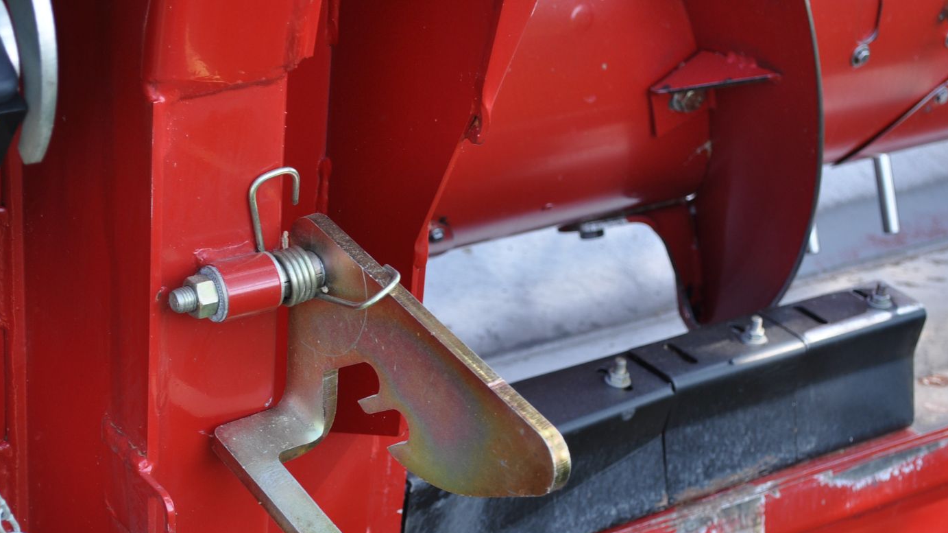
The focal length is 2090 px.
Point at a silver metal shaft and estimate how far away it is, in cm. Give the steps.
Pixel: (886, 194)
Edges: (881, 153), (892, 233)
Size in the image = sqrt((892 - 881)^2 + (233 - 153)^2) = 81 px
Real size: about 8.4 cm
Distance = focal length * real size / size in the image = 2090 * 8.4 / 81 = 216.7 cm
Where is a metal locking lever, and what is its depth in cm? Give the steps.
Pixel: (412, 385)
Edges: (288, 361), (560, 485)
Size in the image = sqrt((560 - 288)^2 + (485 - 361)^2) = 299 px
Real size: about 16.5 cm
Distance = focal length * real size / size in the image = 2090 * 16.5 / 299 = 115.3 cm
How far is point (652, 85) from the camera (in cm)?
170.2
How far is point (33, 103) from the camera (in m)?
1.03
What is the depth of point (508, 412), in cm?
110.9
